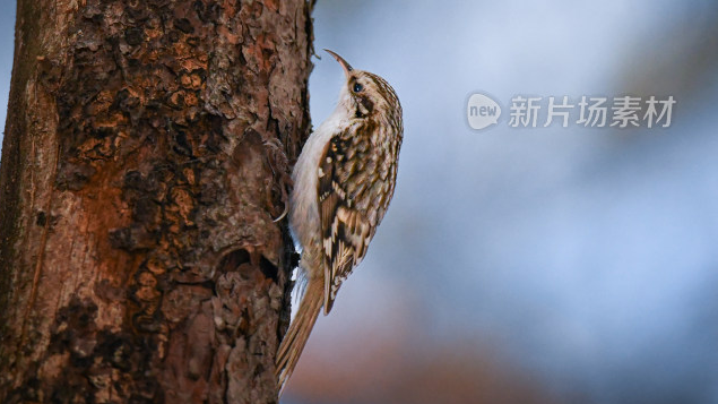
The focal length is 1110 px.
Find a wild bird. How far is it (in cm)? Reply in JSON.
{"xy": [340, 198], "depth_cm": 39.7}
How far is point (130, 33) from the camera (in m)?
0.31
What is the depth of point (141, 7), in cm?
31.2
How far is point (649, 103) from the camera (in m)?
0.48
